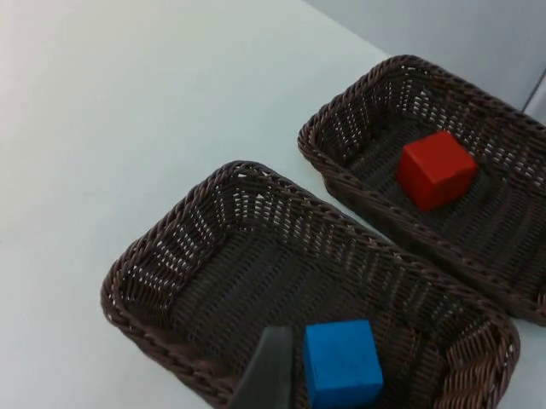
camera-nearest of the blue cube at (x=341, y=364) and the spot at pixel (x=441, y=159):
The blue cube at (x=341, y=364)
